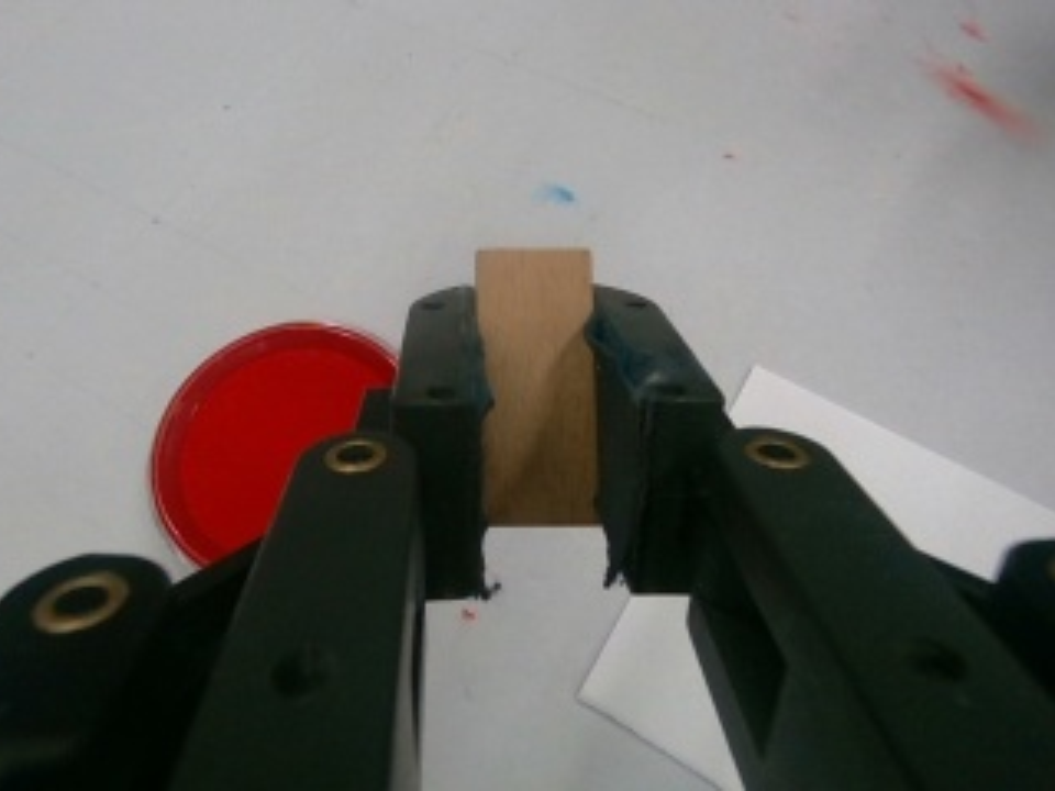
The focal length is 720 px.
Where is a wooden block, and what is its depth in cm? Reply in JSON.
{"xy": [532, 281], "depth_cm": 10.1}
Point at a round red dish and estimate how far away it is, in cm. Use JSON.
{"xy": [271, 397], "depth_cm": 20.1}
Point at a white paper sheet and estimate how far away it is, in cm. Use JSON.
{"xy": [961, 515], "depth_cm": 19.1}
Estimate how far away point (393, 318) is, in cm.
22.5
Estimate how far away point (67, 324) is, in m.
0.229
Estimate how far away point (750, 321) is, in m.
0.217
